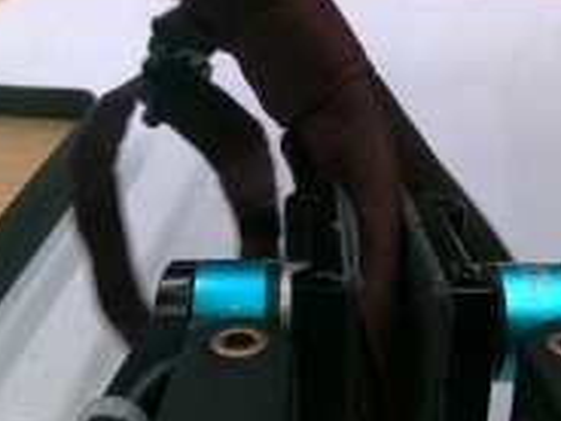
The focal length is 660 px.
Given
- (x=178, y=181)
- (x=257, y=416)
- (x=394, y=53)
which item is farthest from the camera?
(x=394, y=53)

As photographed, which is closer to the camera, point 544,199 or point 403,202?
point 403,202

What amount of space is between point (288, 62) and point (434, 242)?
31mm

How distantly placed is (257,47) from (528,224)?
235mm

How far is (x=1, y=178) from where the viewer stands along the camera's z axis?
13.52 inches

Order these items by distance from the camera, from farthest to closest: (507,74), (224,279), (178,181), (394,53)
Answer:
(394,53) > (507,74) > (178,181) > (224,279)

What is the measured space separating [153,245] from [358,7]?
256mm

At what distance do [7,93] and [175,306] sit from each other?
0.333 metres

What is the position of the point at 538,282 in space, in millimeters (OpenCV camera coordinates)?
(29, 8, 74)

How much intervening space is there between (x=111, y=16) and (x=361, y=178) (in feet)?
1.475

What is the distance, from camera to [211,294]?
0.262 feet

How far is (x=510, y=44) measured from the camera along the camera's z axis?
1.355 ft

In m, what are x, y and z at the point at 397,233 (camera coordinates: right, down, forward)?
(0.016, 0.003, 0.090)

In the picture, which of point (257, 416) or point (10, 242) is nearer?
point (257, 416)

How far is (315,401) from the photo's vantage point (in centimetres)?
8.0

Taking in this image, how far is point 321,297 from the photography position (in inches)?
3.01

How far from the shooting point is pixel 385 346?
88 millimetres

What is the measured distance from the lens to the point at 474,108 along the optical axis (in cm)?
36.4

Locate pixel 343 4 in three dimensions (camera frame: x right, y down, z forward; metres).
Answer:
(0.045, -0.148, 0.475)

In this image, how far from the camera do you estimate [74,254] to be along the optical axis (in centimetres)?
30.8

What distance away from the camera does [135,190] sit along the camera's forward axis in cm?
33.8

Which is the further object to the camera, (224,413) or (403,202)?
(403,202)

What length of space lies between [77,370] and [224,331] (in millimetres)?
210
